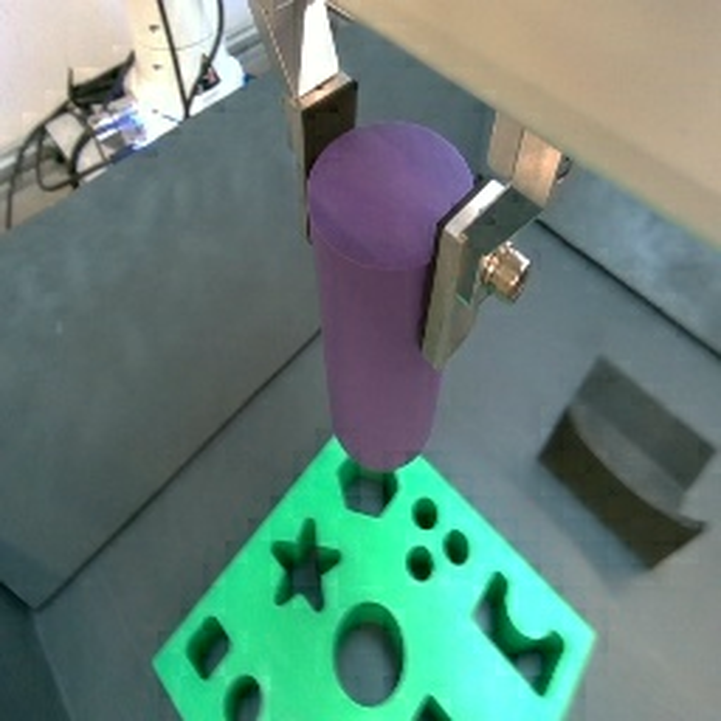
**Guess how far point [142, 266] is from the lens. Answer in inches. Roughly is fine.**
16 in

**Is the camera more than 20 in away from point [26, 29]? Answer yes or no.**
yes

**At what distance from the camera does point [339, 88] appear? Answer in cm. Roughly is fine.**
13 cm

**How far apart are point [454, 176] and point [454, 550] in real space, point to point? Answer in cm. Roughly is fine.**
29 cm

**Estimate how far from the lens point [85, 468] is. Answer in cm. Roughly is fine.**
38 cm

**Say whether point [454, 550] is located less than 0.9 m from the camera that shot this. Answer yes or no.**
yes

